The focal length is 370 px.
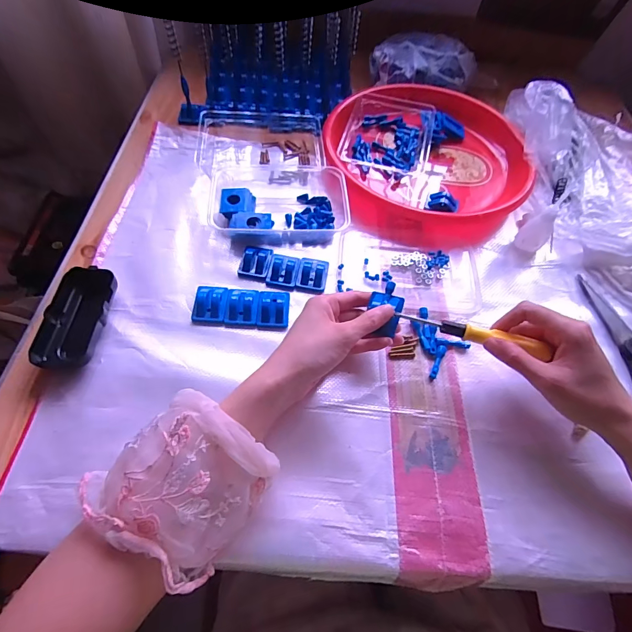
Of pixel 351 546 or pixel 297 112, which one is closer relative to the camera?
pixel 351 546

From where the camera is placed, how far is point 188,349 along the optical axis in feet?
1.223

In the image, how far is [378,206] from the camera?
50.2 centimetres

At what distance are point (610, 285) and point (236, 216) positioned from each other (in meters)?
0.473

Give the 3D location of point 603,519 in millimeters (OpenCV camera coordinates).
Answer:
(254, 179, 324)

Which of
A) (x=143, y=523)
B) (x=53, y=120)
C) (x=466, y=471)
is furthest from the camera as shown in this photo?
(x=53, y=120)

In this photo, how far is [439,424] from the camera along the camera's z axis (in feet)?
1.161

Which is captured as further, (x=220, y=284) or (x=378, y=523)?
(x=220, y=284)

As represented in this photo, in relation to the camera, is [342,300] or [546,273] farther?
[546,273]

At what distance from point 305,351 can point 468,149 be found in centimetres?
48.0

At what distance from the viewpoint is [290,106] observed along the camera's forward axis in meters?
0.604

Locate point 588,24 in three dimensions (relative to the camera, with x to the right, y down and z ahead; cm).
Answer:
(49.6, -52.9, 66.8)

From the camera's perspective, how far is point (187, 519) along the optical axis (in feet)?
0.802

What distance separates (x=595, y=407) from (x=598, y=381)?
0.022 metres

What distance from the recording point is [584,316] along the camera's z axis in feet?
1.434

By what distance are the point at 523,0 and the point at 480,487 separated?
833 mm

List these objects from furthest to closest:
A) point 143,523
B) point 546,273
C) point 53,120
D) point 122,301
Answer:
point 53,120 > point 546,273 > point 122,301 > point 143,523

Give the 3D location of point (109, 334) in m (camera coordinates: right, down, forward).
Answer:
(-0.213, 0.019, 0.378)

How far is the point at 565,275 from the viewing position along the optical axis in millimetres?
468

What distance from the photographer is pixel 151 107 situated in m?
0.597

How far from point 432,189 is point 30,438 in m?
0.609

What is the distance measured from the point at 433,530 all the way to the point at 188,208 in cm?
44.6

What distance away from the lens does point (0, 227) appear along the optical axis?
0.984m
